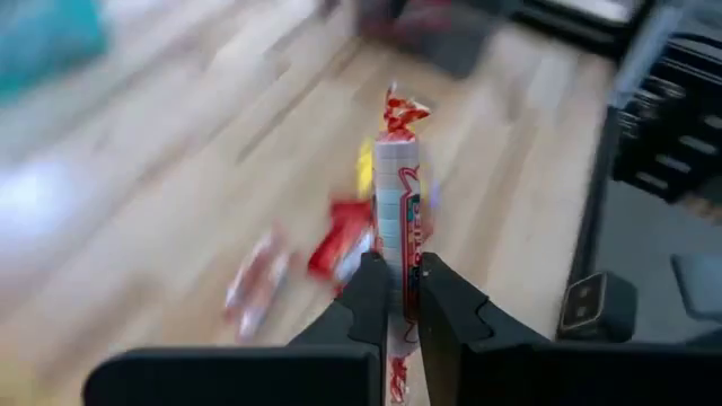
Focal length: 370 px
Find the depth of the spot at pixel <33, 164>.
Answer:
around 32.6 cm
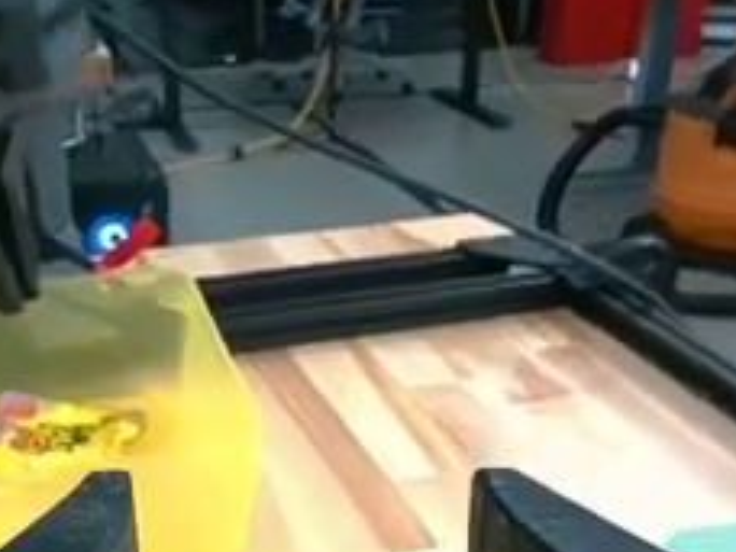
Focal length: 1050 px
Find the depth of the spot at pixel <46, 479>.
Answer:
around 36.7 cm
